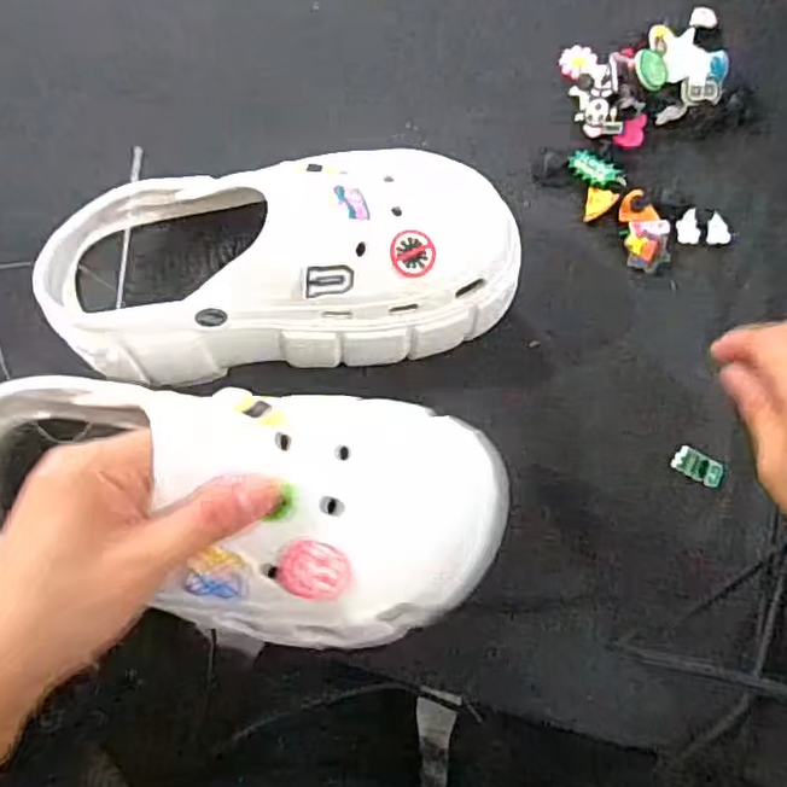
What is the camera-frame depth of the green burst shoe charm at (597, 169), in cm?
46.2
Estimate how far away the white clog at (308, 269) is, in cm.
39.0
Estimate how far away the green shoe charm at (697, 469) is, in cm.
40.4
